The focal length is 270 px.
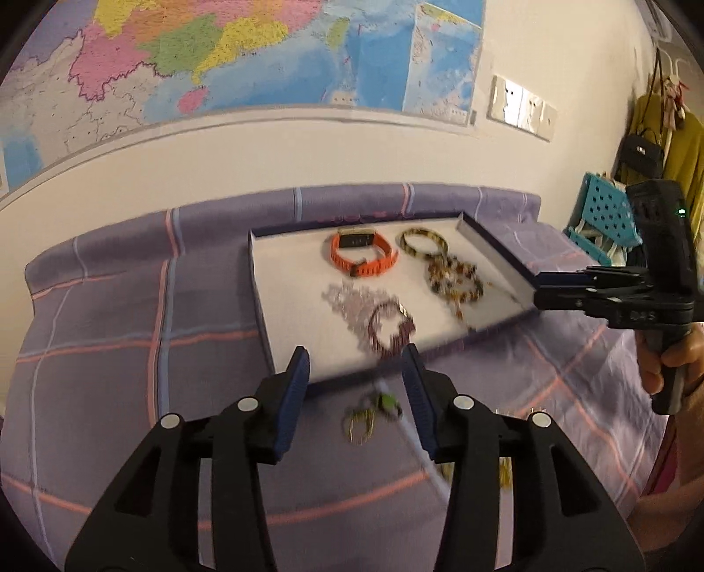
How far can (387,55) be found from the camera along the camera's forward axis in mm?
260

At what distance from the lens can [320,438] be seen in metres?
0.15

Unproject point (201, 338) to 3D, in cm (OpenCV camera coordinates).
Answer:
(-12.8, 4.6, 19.9)

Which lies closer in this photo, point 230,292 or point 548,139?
point 230,292

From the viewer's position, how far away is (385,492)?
0.427ft

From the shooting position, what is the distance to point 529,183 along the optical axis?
1.705 ft

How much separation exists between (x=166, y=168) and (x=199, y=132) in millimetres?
60

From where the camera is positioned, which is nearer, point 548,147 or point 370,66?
point 370,66

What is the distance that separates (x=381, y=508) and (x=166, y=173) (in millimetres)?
393

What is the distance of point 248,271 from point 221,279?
2.9 centimetres

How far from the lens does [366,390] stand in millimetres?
185

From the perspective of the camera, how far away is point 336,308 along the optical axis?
0.24 m

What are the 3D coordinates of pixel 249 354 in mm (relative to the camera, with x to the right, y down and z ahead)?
(-82, 55, 196)

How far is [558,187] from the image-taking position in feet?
1.89

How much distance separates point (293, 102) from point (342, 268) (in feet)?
0.70

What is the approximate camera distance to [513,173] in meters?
0.48

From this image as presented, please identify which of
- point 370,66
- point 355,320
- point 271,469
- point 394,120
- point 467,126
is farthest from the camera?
point 467,126

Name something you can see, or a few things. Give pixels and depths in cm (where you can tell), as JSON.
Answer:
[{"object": "purple plaid bed", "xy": [110, 352]}, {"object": "orange watch", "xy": [363, 255]}, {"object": "white shallow tray", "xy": [282, 291], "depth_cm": 24.8}]
